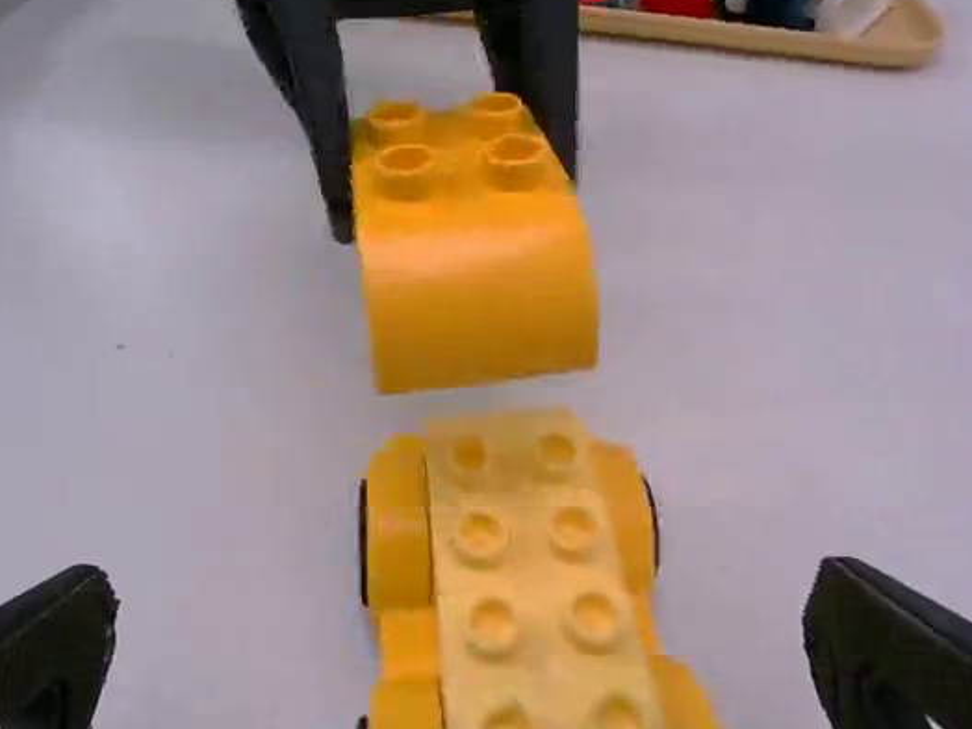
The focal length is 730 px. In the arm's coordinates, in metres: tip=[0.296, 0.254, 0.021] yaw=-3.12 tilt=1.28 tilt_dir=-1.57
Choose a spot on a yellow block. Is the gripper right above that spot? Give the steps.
Yellow block: pixel (481, 281)
Where the gripper would land: (457, 670)
Error right in the image ~ 0.001 m
Error up in the image ~ 0.030 m
Image right, in the arm's axes = (cos(yaw), sin(yaw)) = (cos(-3.12), sin(-3.12)) = (-1.000, -0.022)
Image up, in the arm's axes = (-sin(yaw), cos(yaw)) = (0.022, -1.000)
Move = error right * image right + error up * image up = 0.001 * (-1.000, -0.022) + 0.030 * (0.022, -1.000) = (0.000, -0.030) m
Goal = tip + move = (0.296, 0.254) + (0.000, -0.030) = (0.296, 0.224) m
Distance to move = sqrt(0.000**2 + (-0.030)**2) = 0.030 m
Lined up (within 0.02 m)? 0.030 >= 0.02, so no
